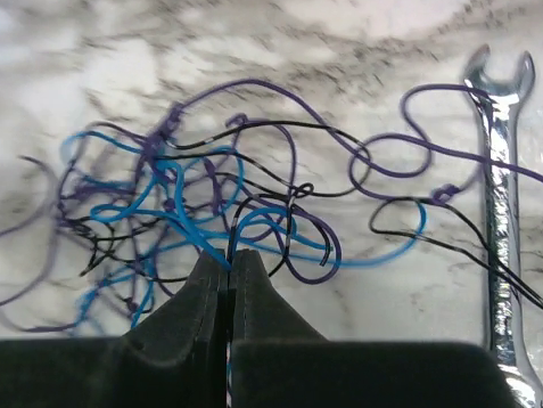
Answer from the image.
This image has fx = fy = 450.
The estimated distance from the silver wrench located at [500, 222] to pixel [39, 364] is 0.178 m.
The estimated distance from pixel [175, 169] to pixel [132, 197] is 0.027 m.
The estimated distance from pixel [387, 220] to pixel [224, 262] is 0.086 m.
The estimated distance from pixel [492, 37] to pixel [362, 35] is 0.050 m.
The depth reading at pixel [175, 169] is 0.208 m.
